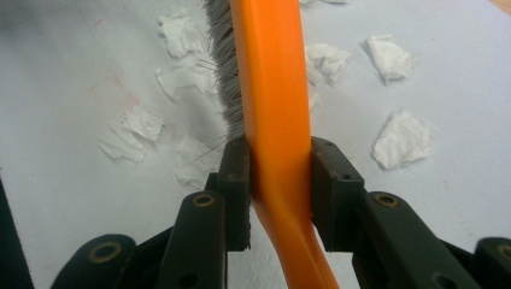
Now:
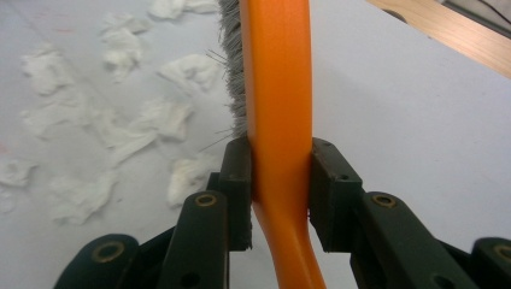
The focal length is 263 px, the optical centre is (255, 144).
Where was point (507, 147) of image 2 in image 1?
out of view
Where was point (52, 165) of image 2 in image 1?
[178, 126]
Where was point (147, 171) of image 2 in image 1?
hidden
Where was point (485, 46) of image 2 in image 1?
out of view
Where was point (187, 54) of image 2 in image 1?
[313, 42]
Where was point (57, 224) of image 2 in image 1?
[180, 184]
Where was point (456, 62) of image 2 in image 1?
out of view
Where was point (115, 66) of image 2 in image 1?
hidden
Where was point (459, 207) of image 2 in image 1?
out of view
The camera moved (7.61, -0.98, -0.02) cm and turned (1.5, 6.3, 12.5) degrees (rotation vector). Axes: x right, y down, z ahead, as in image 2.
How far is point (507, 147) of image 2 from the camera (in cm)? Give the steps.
Same point in image 1: out of view, so can't triangulate
Depth by eye ≈ 23.7 cm
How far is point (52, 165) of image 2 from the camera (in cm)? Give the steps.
Same point in image 1: (178, 126)
Lens distortion: small
Without the rotation = (178, 126) rotated by (-1.5, -6.3, -12.5) degrees = (144, 153)
Shift in x = 144 - 52 = 92 px
Pixels from centre = 144 - 255 = -111 px
Depth = (focal length × move right - pixels from centre × move ahead) / shift = (263 × 7.61 - (-111) × (-0.02)) / 92 = (2001.43 - 2.22) / 92 = 1999.21 / 92 = 21.7 cm
